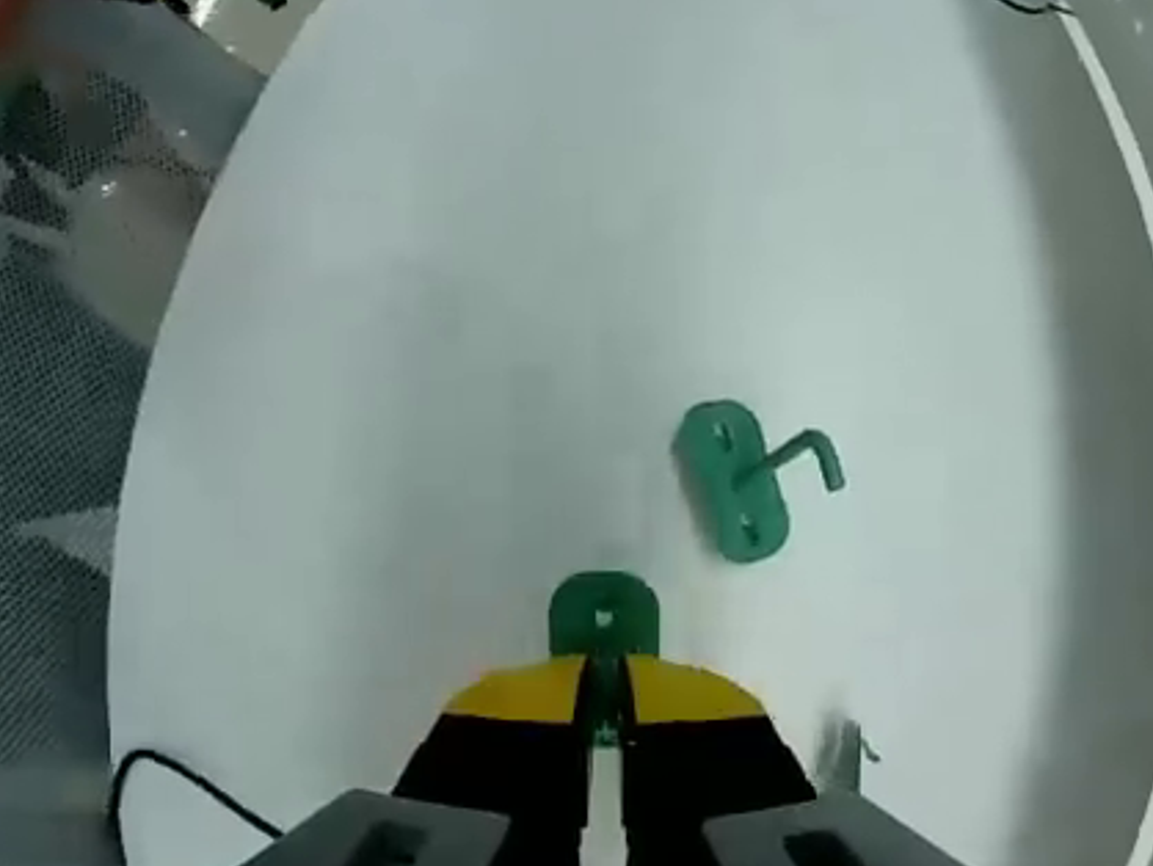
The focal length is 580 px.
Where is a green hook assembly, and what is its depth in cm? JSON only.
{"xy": [746, 481], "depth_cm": 14.7}
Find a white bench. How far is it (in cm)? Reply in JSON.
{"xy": [544, 202], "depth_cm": 19.0}
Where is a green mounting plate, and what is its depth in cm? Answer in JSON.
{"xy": [599, 624], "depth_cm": 12.4}
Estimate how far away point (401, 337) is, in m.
0.182
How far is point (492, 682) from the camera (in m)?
0.089
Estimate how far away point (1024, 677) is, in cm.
12.7
